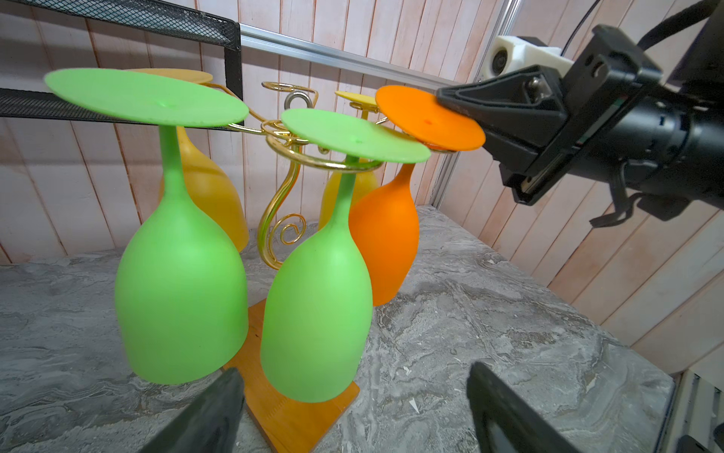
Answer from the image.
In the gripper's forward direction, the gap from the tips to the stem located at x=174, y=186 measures 7.8 cm.
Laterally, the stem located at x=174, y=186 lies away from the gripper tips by 10.3 cm to the left.
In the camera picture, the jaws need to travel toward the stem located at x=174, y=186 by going up.
